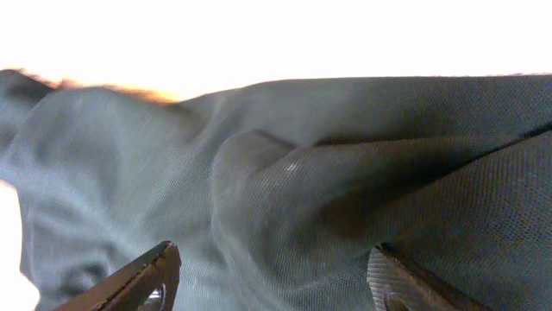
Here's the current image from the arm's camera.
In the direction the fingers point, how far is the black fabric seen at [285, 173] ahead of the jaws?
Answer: Around 2.0 centimetres.
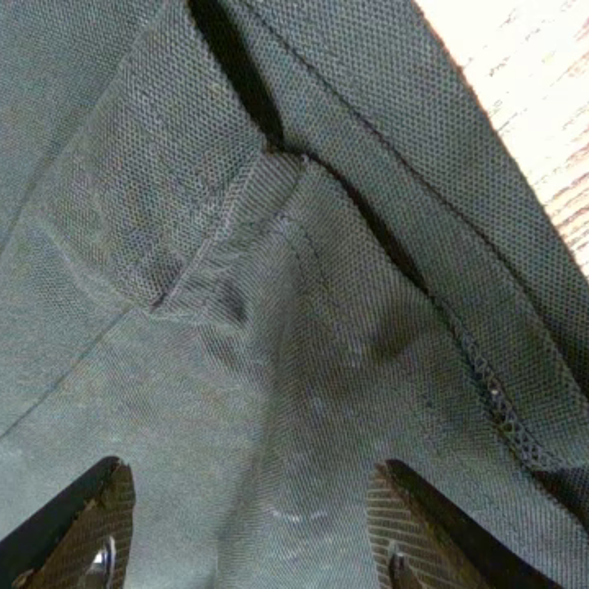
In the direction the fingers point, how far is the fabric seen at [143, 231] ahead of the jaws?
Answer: Around 4.9 centimetres.
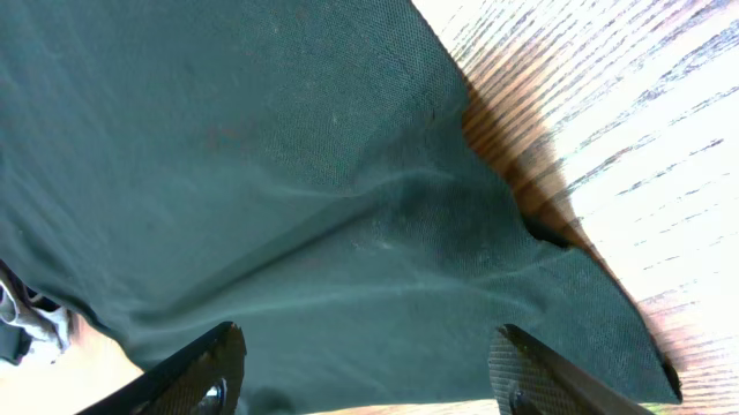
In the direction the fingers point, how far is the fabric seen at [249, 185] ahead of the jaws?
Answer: Around 12.2 centimetres.
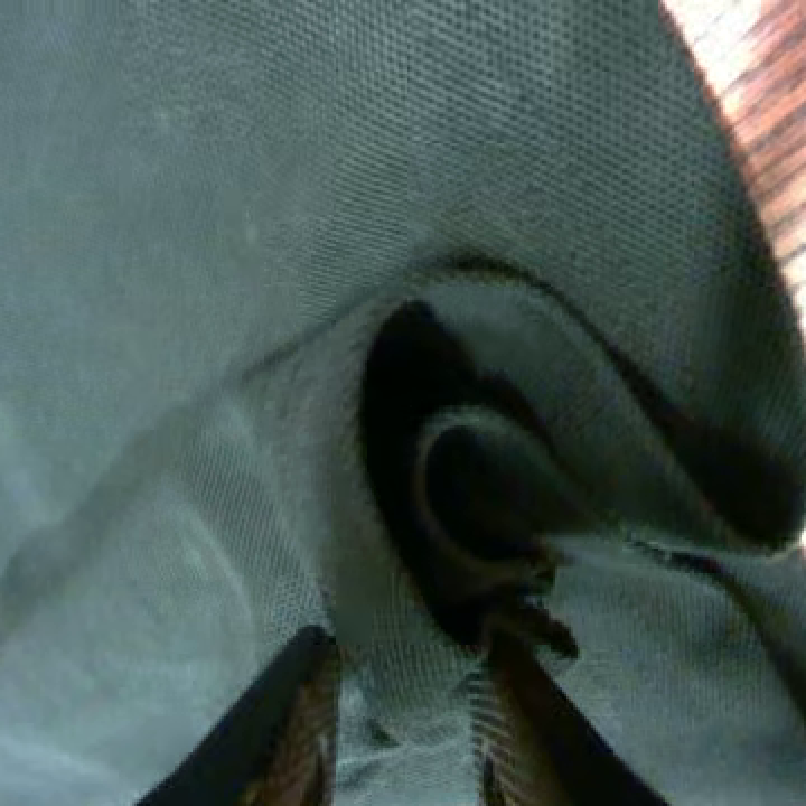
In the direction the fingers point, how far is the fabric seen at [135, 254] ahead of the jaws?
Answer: Around 3.2 centimetres.
